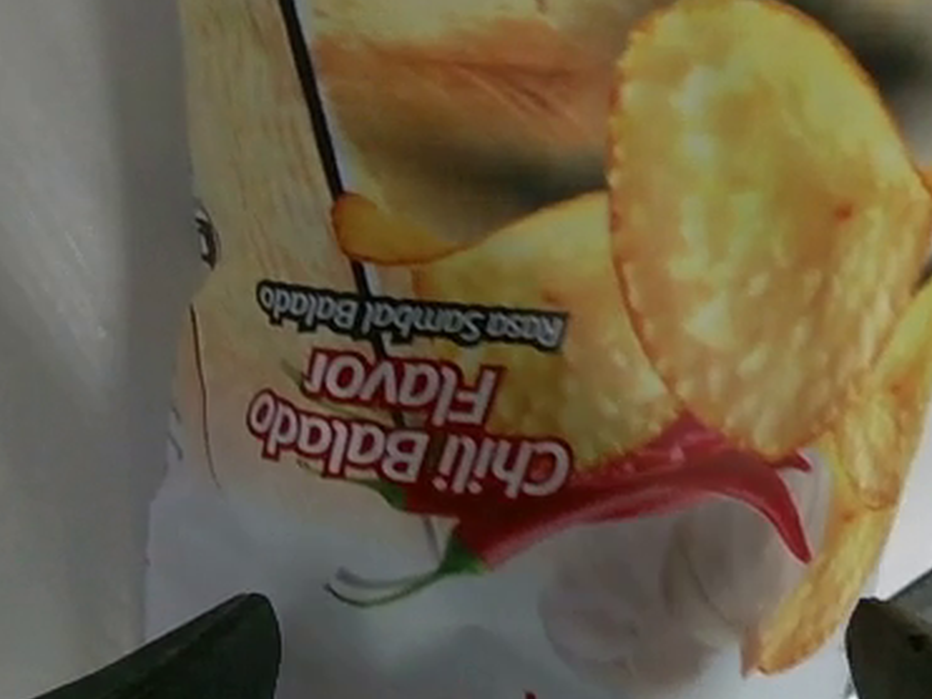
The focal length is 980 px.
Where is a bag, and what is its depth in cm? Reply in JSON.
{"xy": [591, 174], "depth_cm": 12.5}
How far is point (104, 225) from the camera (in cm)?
16.8
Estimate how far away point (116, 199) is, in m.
0.168
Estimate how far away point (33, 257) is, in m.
0.165
